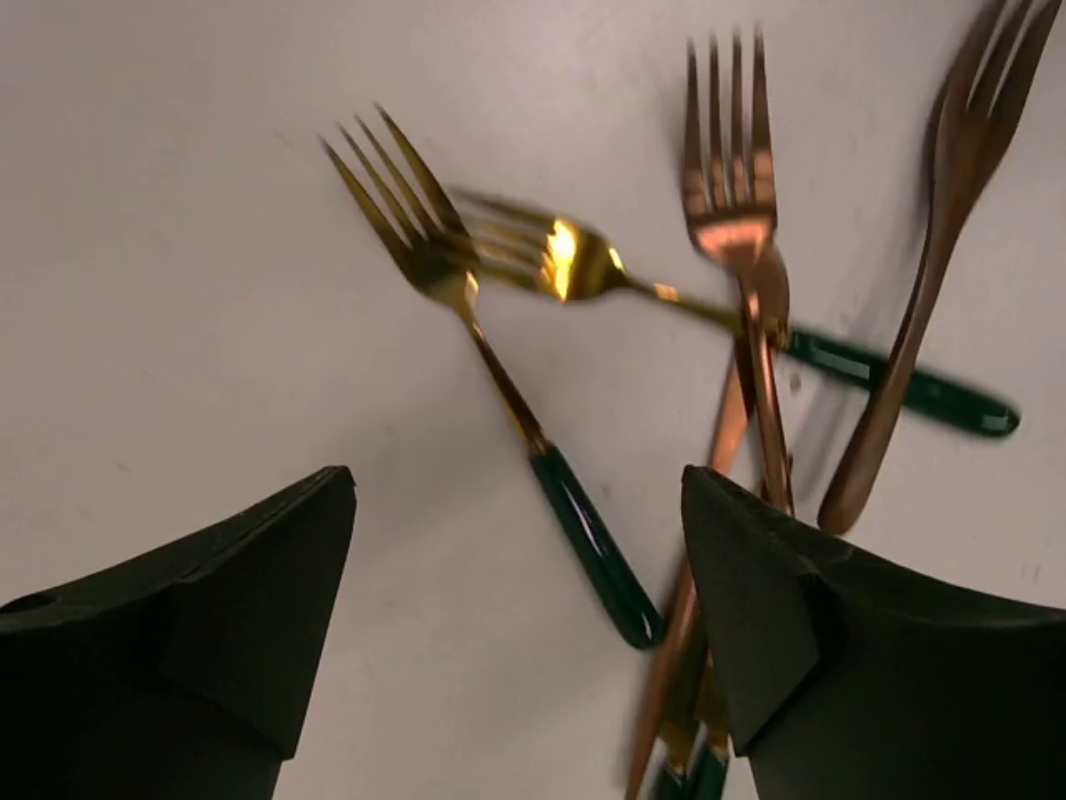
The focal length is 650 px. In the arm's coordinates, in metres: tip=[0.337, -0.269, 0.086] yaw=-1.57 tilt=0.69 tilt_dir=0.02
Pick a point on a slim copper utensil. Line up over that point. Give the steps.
Slim copper utensil: at (975, 117)
Spot straight below the gripper: (523, 420)
Offset right in the image ≈ 0.131 m
Offset up in the image ≈ 0.089 m
Image right, in the arm's axes = (cos(yaw), sin(yaw)) = (cos(-1.57), sin(-1.57)) = (0.001, -1.000)
Image up, in the arm's axes = (-sin(yaw), cos(yaw)) = (1.000, 0.001)
Move = offset right · image right + offset up · image up = 0.131 · (0.001, -1.000) + 0.089 · (1.000, 0.001) = (0.089, -0.131) m
Goal = tip + move = (0.337, -0.269) + (0.089, -0.131) = (0.426, -0.400) m
Length of the move = √(0.089² + (-0.131)²) = 0.158 m
Already lined up (within 0.02 m)? 0.158 ≥ 0.02, so no
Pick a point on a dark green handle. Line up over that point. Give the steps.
Dark green handle: at (635, 615)
Spot straight below the gripper: (523, 420)
Offset right in the image ≈ 0.038 m
Offset up in the image ≈ -0.071 m
Image right, in the arm's axes = (cos(yaw), sin(yaw)) = (cos(-1.57), sin(-1.57)) = (0.001, -1.000)
Image up, in the arm's axes = (-sin(yaw), cos(yaw)) = (1.000, 0.001)
Move = offset right · image right + offset up · image up = 0.038 · (0.001, -1.000) + (-0.071) · (1.000, 0.001) = (-0.071, -0.038) m
Goal = tip + move = (0.337, -0.269) + (-0.071, -0.038) = (0.266, -0.307) m
Length of the move = √((-0.071)² + (-0.038)²) = 0.081 m
Already lined up (within 0.02 m)? 0.081 ≥ 0.02, so no
